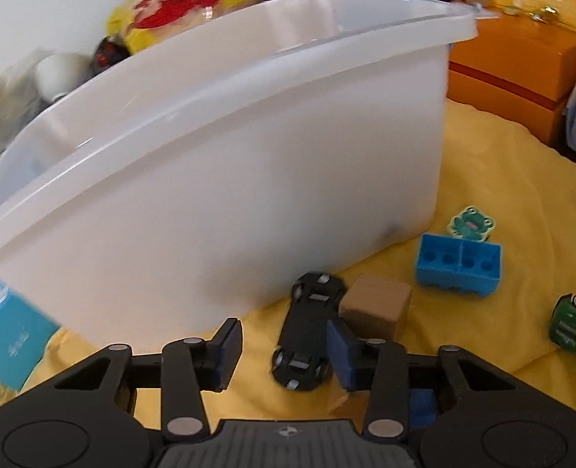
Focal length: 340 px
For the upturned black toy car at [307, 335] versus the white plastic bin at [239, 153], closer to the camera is the white plastic bin.
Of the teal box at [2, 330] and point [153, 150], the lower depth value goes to point [153, 150].
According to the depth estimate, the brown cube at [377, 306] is 145 mm from the camera.
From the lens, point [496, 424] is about 53 mm away.
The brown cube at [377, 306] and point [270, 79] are 103 mm apart.
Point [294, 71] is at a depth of 99 mm.
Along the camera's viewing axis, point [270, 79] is 98 mm out.
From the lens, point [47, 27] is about 405 mm away.
